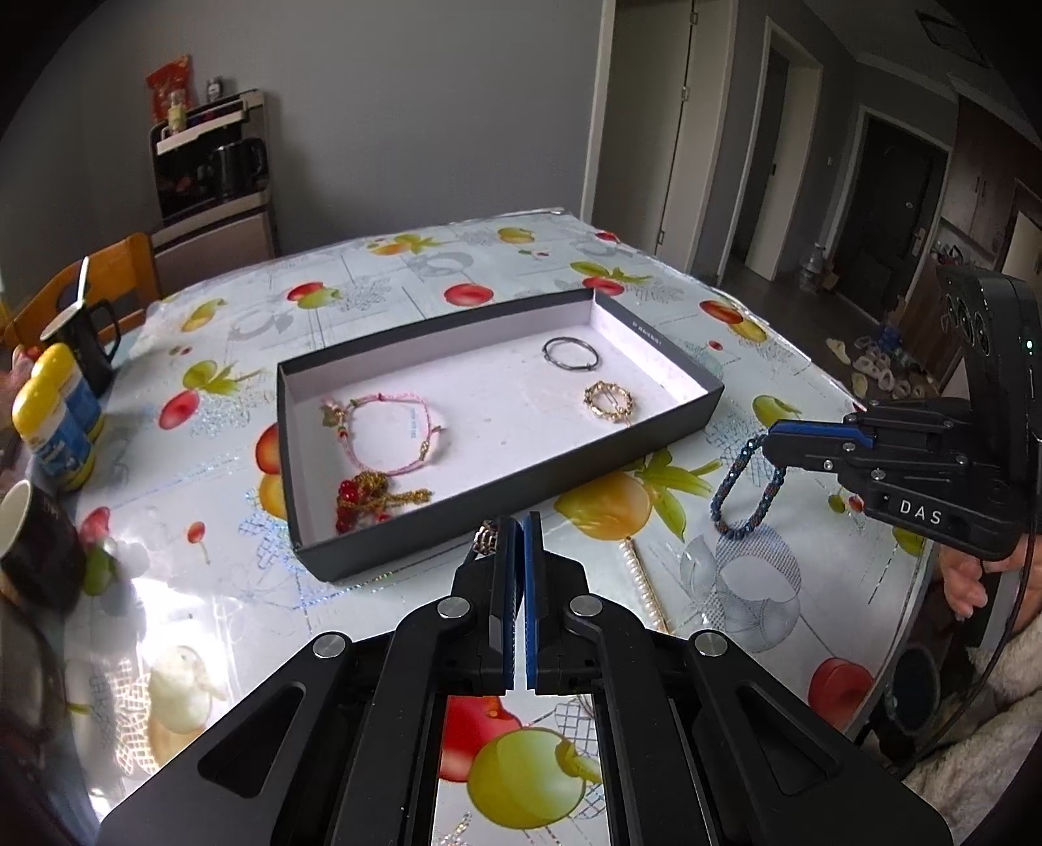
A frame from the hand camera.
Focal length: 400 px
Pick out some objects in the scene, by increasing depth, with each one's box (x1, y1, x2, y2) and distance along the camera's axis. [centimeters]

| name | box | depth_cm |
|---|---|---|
| pink braided bracelet | [322, 393, 443, 477] | 27.2 |
| shallow black box | [277, 290, 724, 581] | 27.4 |
| gold beaded bracelet | [584, 381, 635, 424] | 30.3 |
| black electric kettle | [208, 138, 268, 200] | 74.7 |

